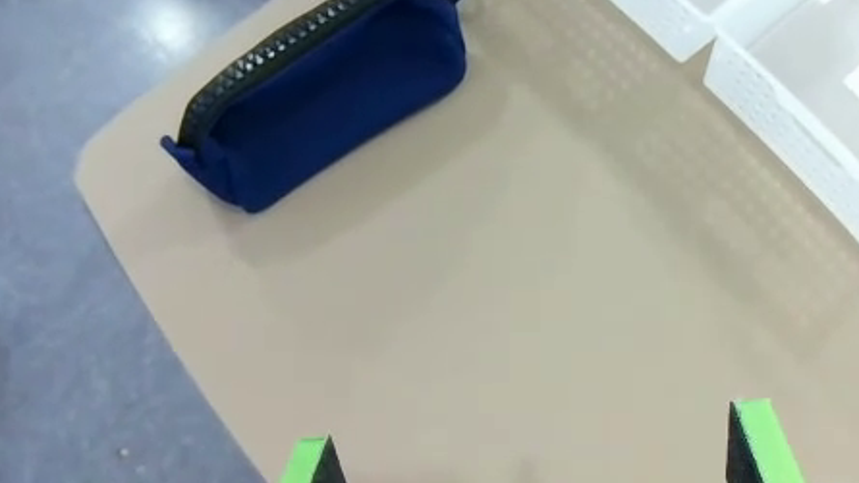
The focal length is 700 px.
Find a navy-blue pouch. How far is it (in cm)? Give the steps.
Pixel: (373, 55)
Endpoints: (188, 171), (456, 3)
Span in the image = sqrt((456 - 188)^2 + (171 - 3)^2) = 316 px
True span ≈ 21.2 cm
Distance from the camera = focal length * true span / span in the image = 700 * 21.2 / 316 = 47.0 cm
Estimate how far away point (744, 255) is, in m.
0.473
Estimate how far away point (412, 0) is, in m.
0.441
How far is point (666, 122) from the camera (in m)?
0.505
